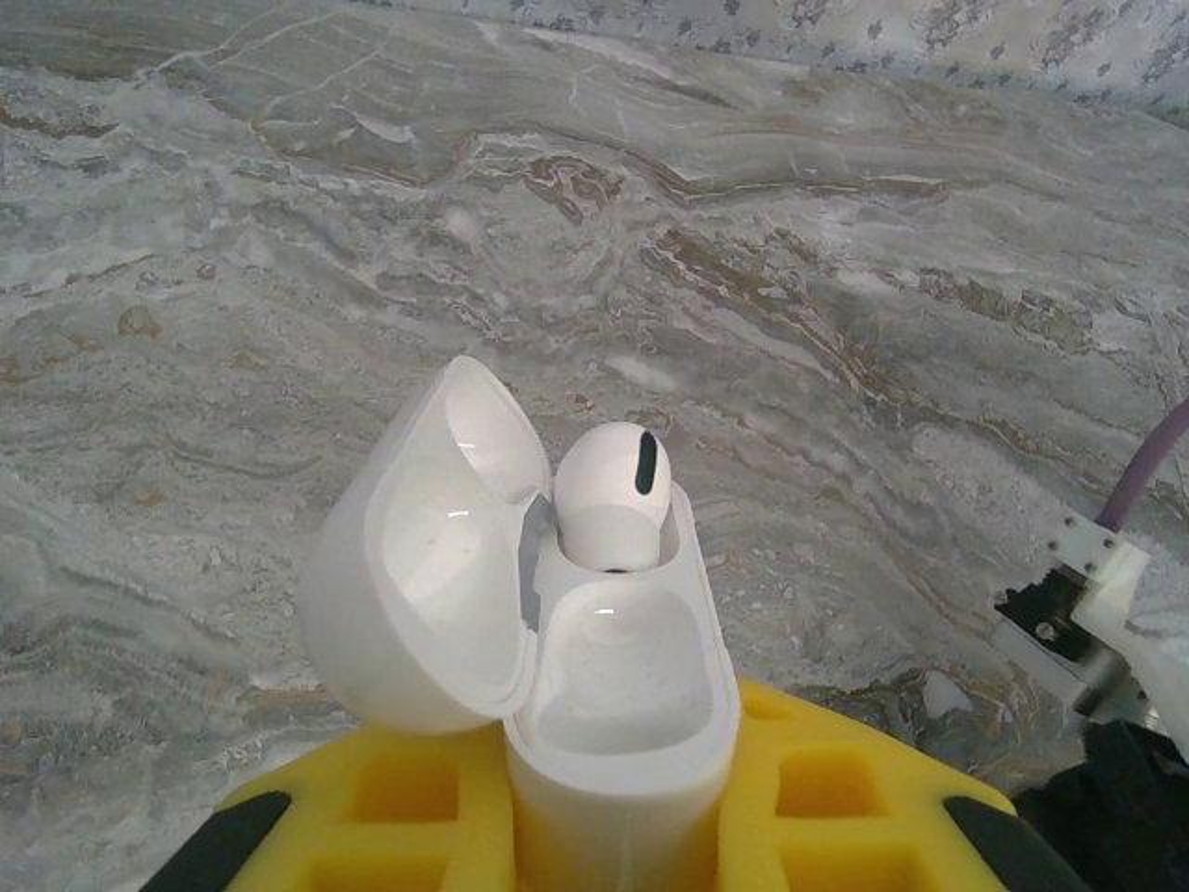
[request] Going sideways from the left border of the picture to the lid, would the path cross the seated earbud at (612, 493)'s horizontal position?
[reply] no
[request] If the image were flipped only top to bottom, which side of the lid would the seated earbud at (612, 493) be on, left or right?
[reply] right
